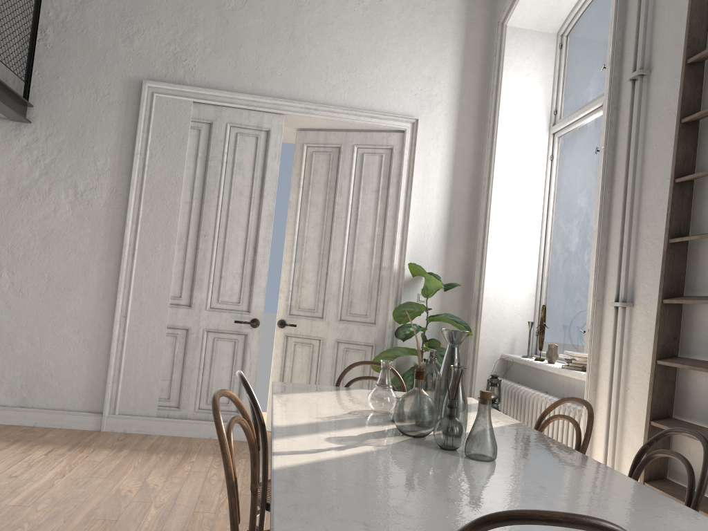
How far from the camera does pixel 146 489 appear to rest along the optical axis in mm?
3687

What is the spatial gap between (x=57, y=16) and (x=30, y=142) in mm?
1084

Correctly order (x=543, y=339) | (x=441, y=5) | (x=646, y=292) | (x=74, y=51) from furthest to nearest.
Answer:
(x=441, y=5)
(x=74, y=51)
(x=543, y=339)
(x=646, y=292)

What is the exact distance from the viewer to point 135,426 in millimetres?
5031

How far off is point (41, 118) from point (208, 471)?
319 centimetres

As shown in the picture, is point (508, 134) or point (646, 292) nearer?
point (646, 292)

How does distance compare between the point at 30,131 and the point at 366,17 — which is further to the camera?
the point at 366,17

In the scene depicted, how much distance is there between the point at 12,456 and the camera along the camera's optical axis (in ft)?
13.4

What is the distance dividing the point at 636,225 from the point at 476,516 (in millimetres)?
2132

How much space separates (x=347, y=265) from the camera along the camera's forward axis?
5.54 meters

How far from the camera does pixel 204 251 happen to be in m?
5.21

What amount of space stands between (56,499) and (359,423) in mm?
2076

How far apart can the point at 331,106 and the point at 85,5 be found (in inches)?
87.4

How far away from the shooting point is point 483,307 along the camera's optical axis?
5.11 m

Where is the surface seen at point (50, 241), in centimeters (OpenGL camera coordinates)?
(-250, 24, -504)

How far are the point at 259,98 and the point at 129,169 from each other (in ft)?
4.10

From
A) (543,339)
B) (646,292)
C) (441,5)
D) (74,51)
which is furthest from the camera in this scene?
(441,5)

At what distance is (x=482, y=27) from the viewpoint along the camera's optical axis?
5603mm

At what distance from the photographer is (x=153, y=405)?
5.09m

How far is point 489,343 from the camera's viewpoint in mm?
5107

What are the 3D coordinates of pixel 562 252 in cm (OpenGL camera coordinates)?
(166, 15, -488)

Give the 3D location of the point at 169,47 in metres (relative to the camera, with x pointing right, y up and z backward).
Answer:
(-1.58, 1.90, -5.23)
